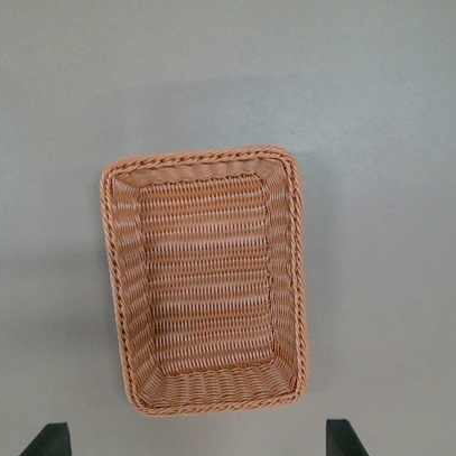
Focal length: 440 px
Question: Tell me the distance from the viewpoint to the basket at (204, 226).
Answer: 0.590 m

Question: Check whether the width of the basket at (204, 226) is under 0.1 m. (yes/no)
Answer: No

